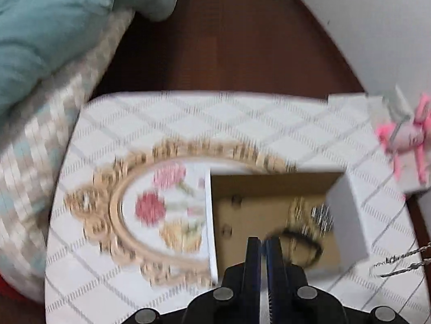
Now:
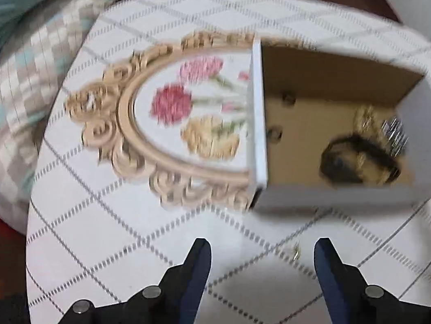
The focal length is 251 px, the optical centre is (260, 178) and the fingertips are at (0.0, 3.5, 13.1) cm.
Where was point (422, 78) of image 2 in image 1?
[341, 173]
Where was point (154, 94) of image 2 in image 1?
[136, 200]
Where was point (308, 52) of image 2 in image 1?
[244, 175]
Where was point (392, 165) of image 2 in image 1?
[318, 245]
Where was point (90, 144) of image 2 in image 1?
[91, 238]
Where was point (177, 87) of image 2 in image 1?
[153, 194]
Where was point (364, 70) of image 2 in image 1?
[291, 177]
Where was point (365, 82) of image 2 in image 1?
[294, 184]
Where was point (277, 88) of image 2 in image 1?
[227, 193]
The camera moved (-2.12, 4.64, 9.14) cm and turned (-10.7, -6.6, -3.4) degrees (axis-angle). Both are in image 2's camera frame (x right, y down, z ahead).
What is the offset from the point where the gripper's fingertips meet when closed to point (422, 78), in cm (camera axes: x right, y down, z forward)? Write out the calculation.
Same point in image 1: (341, 173)
Lens distortion: too large to triangulate
Estimated depth: about 20.3 cm
Right of the camera: about 16.6 cm
Down from the camera: about -10.2 cm
From the fingertips = (right, down, depth) - fingertips = (16.6, -10.2, 20.3) - (0.0, 3.5, 13.1) = (16.6, -13.7, 7.2) cm
Between the fingers? no
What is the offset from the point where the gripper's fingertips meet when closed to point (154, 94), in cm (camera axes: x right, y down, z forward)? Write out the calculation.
Same point in image 1: (136, 200)
Lens distortion: too large to triangulate
Estimated depth: about 22.7 cm
Right of the camera: about -10.7 cm
Down from the camera: about -8.4 cm
From the fingertips = (right, down, depth) - fingertips = (-10.7, -8.4, 22.7) - (0.0, 3.5, 13.1) = (-10.7, -11.9, 9.6) cm
Between the fingers? no
